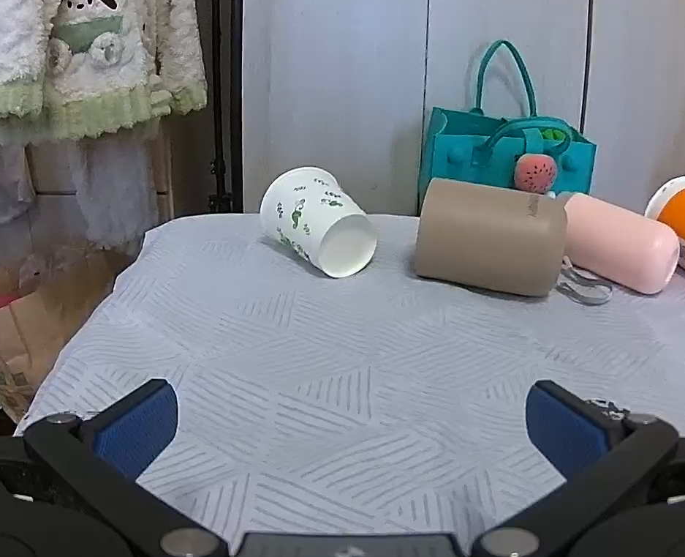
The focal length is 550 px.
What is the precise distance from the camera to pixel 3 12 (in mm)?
469

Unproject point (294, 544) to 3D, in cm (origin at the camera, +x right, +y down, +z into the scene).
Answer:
(-0.6, 3.3, 6.2)

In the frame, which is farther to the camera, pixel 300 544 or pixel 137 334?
pixel 137 334

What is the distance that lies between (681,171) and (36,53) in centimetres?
131.2

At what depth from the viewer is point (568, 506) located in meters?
0.068

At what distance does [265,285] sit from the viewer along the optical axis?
1.281 ft

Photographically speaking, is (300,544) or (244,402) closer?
(300,544)

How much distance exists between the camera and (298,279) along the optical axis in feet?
1.315

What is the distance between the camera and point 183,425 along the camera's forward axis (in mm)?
244

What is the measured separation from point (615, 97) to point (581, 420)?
1.139m

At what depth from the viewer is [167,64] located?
0.862 m

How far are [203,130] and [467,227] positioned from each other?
3.310 feet

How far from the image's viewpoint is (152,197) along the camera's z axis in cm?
105.3

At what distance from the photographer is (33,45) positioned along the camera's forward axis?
0.500 m

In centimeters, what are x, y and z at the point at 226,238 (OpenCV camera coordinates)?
(-10.1, -3.4, 46.7)

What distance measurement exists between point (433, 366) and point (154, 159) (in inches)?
37.61

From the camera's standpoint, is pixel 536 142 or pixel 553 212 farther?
pixel 536 142
